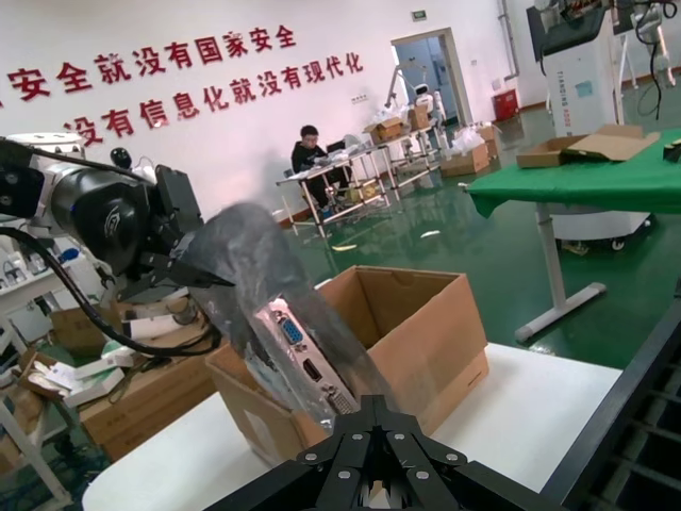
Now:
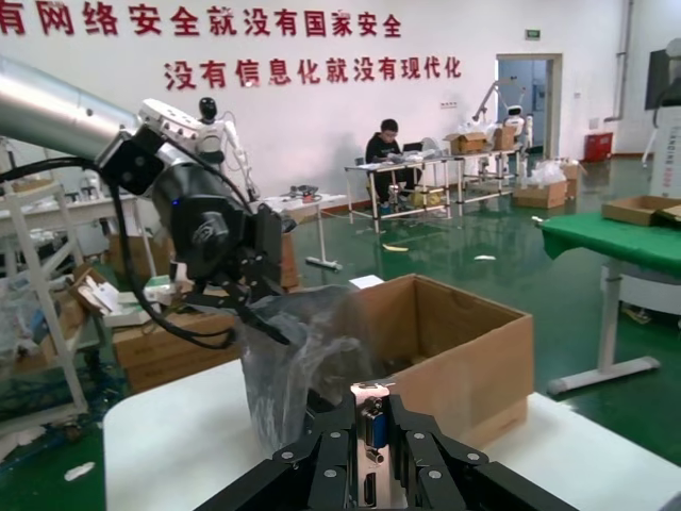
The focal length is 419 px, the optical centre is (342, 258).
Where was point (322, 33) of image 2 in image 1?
[219, 58]
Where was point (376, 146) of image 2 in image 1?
[300, 154]
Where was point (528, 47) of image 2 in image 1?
[418, 28]
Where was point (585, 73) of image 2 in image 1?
[476, 41]
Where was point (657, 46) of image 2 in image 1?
[528, 4]
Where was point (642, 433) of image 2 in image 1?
[606, 353]
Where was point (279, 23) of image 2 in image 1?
[172, 58]
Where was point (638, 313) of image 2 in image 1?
[577, 246]
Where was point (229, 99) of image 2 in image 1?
[141, 144]
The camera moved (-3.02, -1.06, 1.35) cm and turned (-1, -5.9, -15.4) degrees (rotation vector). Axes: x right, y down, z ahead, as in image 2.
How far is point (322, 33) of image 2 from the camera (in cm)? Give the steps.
Same point in image 1: (219, 58)
Lens distortion: small
Without the rotation = (219, 58) rotated by (1, 5.9, 15.4) degrees = (321, 33)
Disparity in x = 321 - 322 = -1 px, too small to triangulate
Depth by eye ~ 484.1 cm
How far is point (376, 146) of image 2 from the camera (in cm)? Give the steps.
Same point in image 1: (300, 154)
Lens distortion: small
Without the rotation = (300, 154) rotated by (1, 5.9, 15.4) degrees = (373, 145)
Disparity in x = 373 - 376 = -3 px, too small to triangulate
Depth by eye ~ 466.8 cm
